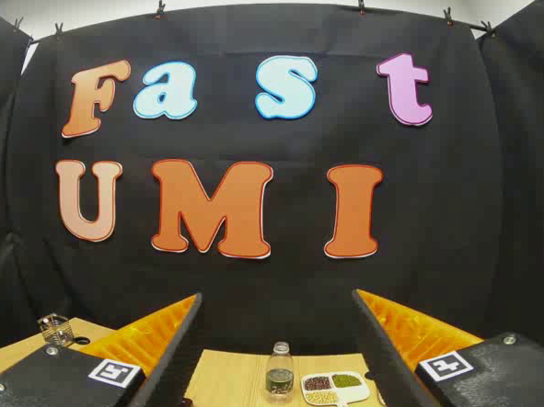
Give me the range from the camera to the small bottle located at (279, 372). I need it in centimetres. Approx. 51.0 cm.
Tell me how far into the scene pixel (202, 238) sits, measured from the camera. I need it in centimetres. Approx. 82.5 cm.
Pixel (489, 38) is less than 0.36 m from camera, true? No.
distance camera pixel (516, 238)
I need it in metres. Approx. 0.695 m.
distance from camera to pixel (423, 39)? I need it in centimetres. Approx. 82.1 cm.
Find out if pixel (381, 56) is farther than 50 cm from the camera Yes.
